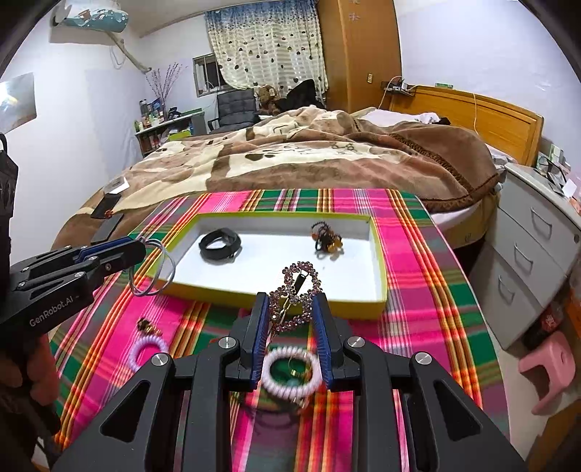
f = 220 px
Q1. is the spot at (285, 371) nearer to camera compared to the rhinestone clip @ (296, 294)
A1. No

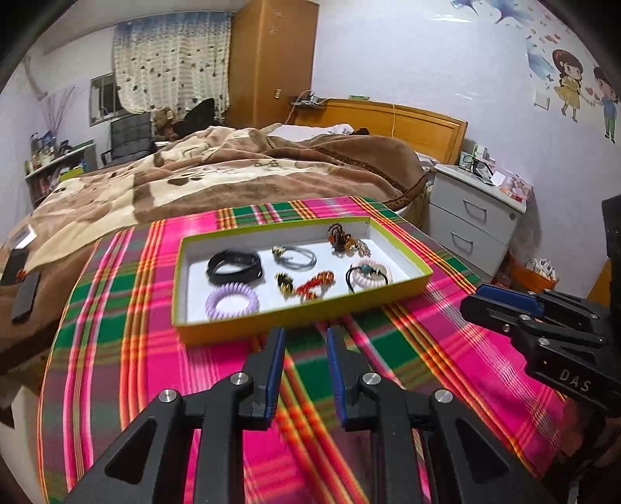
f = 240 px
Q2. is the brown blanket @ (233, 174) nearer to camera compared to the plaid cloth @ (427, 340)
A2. No

